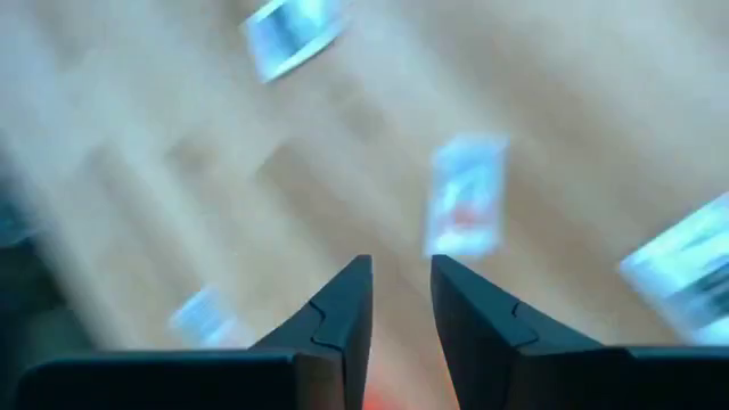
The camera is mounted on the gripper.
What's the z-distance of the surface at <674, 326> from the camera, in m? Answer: 0.183
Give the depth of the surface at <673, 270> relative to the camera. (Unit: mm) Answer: 183
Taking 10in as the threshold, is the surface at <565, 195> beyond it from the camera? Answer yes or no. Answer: No
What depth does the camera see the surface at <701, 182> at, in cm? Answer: 18.1
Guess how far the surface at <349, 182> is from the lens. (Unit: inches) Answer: 9.4
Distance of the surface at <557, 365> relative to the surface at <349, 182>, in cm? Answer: 19.8
